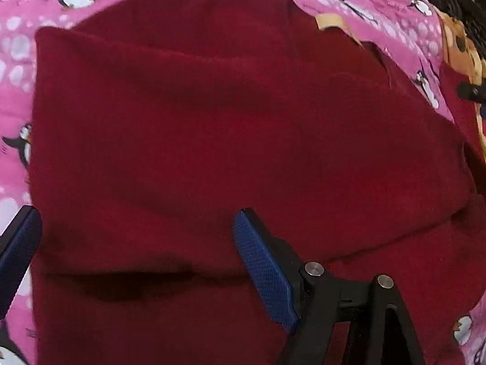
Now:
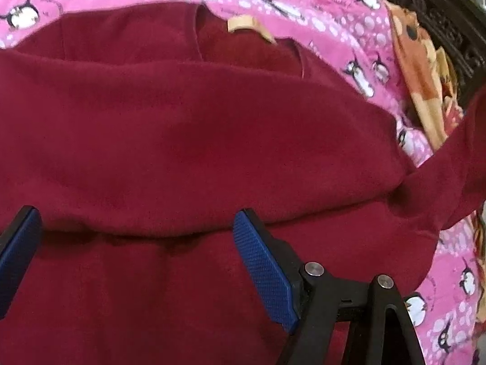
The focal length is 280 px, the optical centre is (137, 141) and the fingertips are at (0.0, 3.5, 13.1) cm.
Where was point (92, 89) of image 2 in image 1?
[175, 82]
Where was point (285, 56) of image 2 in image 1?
[371, 61]
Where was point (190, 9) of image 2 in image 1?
[280, 0]
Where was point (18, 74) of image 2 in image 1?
[84, 60]
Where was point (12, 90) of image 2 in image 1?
[77, 80]
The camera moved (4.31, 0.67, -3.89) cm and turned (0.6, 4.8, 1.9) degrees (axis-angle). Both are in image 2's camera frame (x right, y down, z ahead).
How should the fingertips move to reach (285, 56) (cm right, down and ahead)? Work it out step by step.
Same point in image 1: (371, 61)
Lens distortion: too large to triangulate
Estimated depth ≈ 21.2 cm
Right of the camera ≈ 13.0 cm
Down from the camera ≈ -7.5 cm
From the fingertips = (right, down, depth) − fingertips = (13.0, -7.5, 21.2) − (0.0, 3.5, 13.1) = (13.0, -11.0, 8.1) cm
Between the fingers? no
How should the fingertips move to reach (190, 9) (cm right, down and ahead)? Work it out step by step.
Same point in image 1: (280, 0)
Lens distortion: too large to triangulate
Estimated depth ≈ 22.3 cm
Right of the camera ≈ 4.7 cm
Down from the camera ≈ -11.6 cm
From the fingertips = (right, down, depth) − fingertips = (4.7, -11.6, 22.3) − (0.0, 3.5, 13.1) = (4.7, -15.1, 9.2) cm
Between the fingers? no
